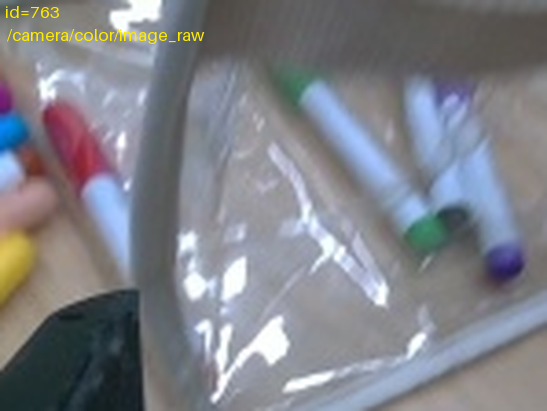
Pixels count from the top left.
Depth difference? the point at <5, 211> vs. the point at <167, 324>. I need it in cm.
9.2 centimetres
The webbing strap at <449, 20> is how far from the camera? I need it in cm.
13.9 centimetres
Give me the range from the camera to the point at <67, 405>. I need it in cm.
7.3 centimetres
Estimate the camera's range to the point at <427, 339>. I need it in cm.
28.4 centimetres
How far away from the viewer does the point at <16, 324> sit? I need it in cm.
26.9 centimetres
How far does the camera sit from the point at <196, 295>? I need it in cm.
28.5 centimetres
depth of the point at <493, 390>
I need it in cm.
27.4 centimetres
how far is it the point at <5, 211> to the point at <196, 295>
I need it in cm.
7.2 centimetres
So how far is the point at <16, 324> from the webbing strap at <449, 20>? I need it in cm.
18.9 centimetres
